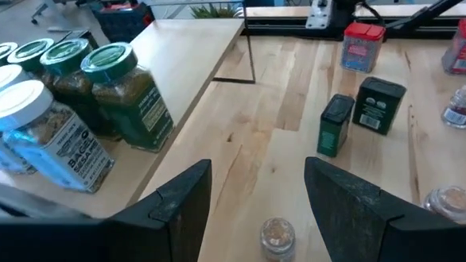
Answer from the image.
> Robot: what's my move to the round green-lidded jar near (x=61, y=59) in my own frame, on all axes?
left by 6.3 inches / up by 1.3 inches / forward by 5.3 inches
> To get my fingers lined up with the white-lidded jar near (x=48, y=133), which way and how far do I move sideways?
left by 6.1 inches
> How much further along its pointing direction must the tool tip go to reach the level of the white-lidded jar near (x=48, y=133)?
approx. 3.5 inches
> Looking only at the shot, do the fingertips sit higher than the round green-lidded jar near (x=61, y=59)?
no
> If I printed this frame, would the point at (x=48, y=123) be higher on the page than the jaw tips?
yes
